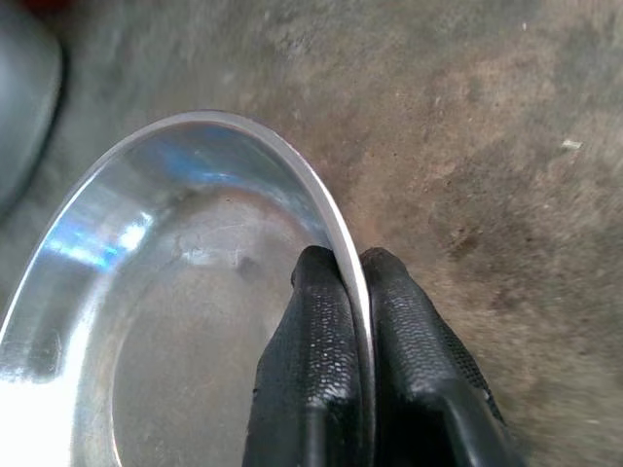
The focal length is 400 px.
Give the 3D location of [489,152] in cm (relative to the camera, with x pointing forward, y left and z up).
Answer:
(13.1, -5.8, 2.6)

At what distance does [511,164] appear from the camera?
12.6 centimetres

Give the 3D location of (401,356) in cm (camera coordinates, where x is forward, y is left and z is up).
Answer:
(6.2, -1.4, -2.0)

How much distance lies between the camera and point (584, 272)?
108 mm

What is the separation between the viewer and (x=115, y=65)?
0.286 m

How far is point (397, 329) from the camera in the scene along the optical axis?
6.6 cm

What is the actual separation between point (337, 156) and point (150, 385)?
4.52 inches

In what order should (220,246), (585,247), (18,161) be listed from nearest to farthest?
(585,247) → (220,246) → (18,161)

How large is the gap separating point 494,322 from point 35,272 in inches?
6.92

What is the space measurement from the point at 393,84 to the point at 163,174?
97 millimetres

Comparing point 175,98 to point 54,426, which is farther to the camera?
point 175,98

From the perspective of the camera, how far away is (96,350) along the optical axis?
0.170 m

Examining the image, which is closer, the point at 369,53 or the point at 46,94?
the point at 369,53

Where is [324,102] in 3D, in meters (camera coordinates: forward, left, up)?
(0.164, -0.004, 0.053)

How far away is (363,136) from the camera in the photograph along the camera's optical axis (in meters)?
0.156

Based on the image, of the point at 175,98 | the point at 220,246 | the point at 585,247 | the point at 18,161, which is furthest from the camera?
the point at 18,161

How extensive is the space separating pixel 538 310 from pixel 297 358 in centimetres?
8.4

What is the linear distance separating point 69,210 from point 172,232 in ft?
0.138

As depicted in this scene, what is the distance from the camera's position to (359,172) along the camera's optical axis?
0.495 feet

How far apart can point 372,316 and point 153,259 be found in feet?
0.406

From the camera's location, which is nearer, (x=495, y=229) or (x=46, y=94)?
(x=495, y=229)

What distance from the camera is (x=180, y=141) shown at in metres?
0.138

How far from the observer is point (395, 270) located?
3.10 inches
